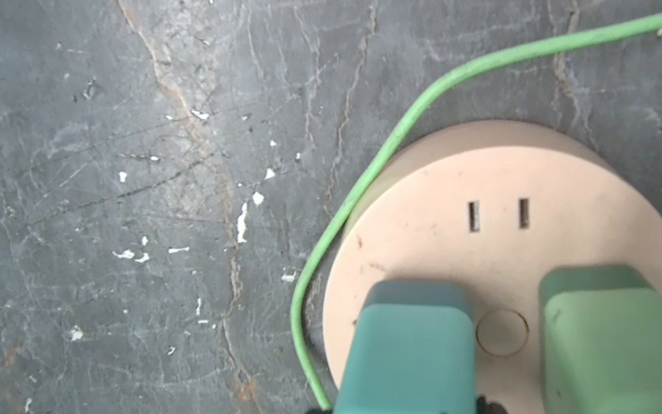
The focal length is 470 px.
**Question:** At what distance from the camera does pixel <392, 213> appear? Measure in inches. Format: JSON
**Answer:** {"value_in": 4.6}

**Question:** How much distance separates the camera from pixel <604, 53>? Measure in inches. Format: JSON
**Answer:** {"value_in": 4.8}

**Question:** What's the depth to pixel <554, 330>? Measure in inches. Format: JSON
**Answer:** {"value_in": 3.9}

